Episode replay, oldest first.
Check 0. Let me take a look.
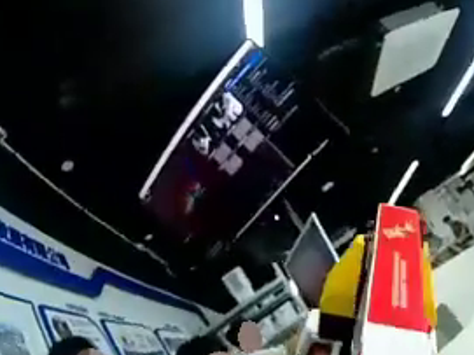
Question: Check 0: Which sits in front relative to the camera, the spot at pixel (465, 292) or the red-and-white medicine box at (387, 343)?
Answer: It's the red-and-white medicine box at (387, 343).

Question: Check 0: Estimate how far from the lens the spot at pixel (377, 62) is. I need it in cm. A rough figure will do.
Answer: 312 cm or so.

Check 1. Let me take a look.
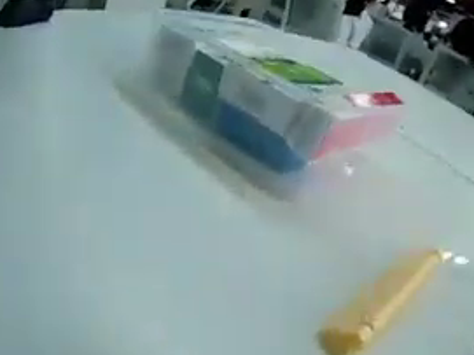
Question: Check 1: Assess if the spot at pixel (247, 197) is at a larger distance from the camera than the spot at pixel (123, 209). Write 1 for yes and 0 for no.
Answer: 1

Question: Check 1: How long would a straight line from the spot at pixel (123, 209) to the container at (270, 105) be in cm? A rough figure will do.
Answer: Best guess: 13 cm.

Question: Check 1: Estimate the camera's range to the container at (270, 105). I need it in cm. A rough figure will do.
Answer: Roughly 27 cm from the viewpoint.

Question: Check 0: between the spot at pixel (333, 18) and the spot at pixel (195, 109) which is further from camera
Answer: the spot at pixel (333, 18)

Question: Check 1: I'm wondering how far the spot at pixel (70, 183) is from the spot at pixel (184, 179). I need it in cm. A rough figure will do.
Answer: Around 8 cm.

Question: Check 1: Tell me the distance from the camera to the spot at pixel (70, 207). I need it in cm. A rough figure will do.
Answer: Roughly 20 cm.

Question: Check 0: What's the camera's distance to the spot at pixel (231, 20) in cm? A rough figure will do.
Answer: Approximately 231 cm.

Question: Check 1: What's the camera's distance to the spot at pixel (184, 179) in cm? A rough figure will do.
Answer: Roughly 25 cm from the viewpoint.

